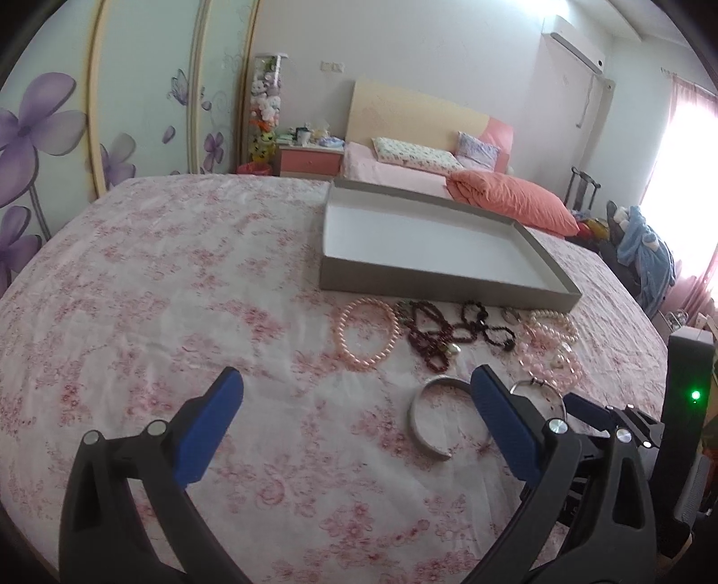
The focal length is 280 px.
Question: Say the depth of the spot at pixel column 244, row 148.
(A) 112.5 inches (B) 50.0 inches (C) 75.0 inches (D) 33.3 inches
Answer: C

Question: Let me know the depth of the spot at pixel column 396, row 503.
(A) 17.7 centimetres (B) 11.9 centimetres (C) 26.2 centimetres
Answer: B

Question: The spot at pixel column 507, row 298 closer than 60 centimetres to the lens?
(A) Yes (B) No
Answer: A

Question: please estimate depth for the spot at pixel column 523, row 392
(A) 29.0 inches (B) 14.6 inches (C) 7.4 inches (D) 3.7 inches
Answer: C

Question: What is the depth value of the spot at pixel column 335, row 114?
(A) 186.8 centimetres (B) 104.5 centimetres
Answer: A

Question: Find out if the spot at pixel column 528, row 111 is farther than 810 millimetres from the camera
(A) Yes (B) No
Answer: A

